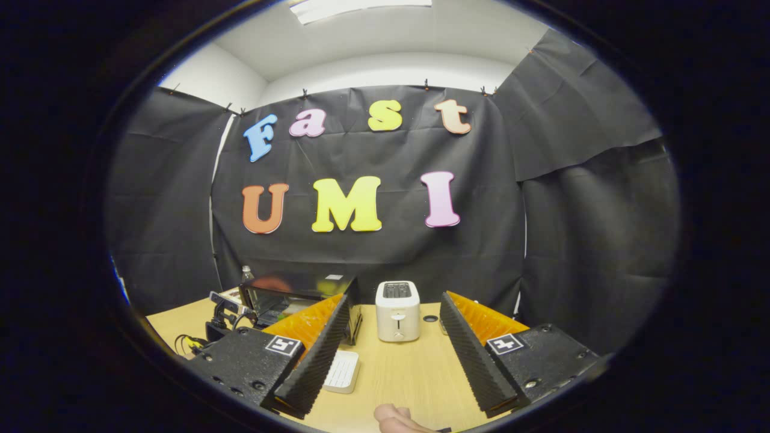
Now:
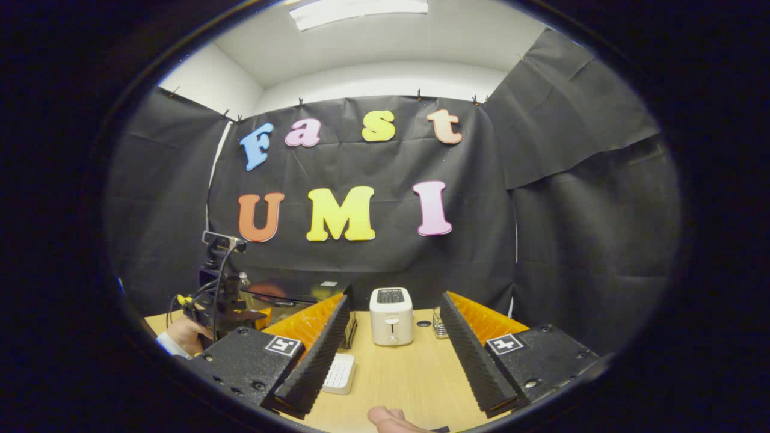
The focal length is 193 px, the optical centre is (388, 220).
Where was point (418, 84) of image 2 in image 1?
[425, 74]
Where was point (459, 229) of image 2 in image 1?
[468, 220]
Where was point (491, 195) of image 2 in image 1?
[500, 186]
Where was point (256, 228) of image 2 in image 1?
[260, 220]
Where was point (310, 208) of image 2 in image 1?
[315, 199]
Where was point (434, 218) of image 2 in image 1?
[442, 209]
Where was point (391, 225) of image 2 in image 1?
[399, 216]
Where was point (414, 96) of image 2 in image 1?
[421, 86]
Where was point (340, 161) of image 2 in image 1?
[345, 151]
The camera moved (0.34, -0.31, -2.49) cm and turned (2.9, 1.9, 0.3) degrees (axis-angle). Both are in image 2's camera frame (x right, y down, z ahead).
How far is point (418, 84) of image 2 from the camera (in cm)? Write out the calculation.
Match in image 1: (425, 74)
Lens distortion: too large to triangulate
Depth ≈ 107.9 cm
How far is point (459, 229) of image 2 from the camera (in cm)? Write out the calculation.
Match in image 1: (468, 220)
Lens distortion: small
With the camera's turn undone = (468, 220) rotated by (-2.9, -1.9, -0.3) degrees = (461, 229)
Disparity in x = 461 − 459 = 2 px, too small to triangulate
Depth ≈ 95.0 cm
